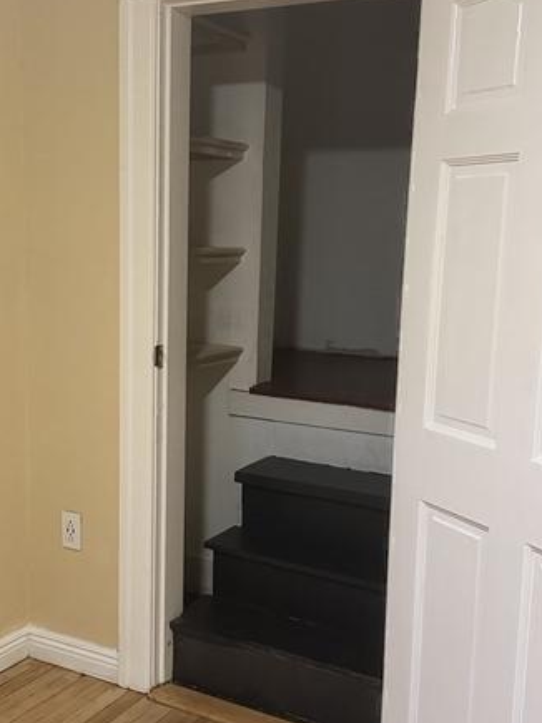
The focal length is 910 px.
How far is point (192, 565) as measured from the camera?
340 centimetres

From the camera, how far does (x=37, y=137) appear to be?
2661mm

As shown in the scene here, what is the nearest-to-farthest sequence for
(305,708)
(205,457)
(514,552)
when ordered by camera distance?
(514,552) → (305,708) → (205,457)

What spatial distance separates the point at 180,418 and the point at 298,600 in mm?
655

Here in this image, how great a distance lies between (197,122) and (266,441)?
116cm

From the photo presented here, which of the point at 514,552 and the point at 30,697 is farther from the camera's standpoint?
the point at 30,697

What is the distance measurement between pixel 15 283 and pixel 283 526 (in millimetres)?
1105

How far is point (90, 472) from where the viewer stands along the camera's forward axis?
272cm

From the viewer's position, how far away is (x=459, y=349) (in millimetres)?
1967

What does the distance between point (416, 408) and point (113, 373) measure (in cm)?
96

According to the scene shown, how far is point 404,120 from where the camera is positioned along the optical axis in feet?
14.0

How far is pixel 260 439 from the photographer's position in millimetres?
3153

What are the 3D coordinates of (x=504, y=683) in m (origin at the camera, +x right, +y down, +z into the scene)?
(0.48, 0.66, 1.88)

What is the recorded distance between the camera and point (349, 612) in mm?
2657

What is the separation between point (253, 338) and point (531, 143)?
1.57 m

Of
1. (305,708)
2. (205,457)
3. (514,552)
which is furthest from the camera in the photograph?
(205,457)

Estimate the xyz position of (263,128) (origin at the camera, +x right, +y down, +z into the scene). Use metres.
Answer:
(-0.03, -0.80, 3.15)

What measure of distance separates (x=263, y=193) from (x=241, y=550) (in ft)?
4.06

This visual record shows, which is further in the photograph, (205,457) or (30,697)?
(205,457)

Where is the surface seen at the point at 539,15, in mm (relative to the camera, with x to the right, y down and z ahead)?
(507, -654, 1761)

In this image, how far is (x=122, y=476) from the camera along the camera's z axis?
2652 millimetres

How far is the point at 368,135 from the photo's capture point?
4337mm
